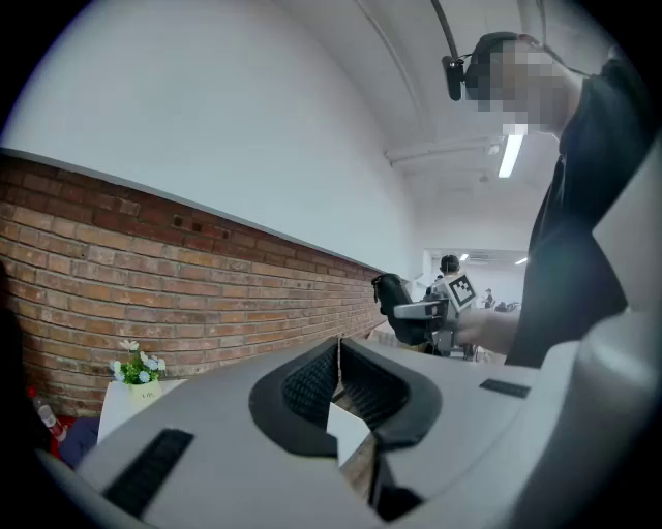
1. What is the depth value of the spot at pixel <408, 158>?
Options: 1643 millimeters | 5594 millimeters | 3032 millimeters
1643 millimeters
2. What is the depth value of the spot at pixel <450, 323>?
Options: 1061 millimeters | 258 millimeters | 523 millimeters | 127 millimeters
258 millimeters
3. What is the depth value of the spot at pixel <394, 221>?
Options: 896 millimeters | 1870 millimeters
1870 millimeters
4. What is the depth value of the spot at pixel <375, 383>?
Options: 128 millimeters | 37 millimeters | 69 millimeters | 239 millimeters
69 millimeters
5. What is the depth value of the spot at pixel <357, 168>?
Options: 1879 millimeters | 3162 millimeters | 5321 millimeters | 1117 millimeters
1117 millimeters
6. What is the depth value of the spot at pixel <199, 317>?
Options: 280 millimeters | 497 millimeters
497 millimeters
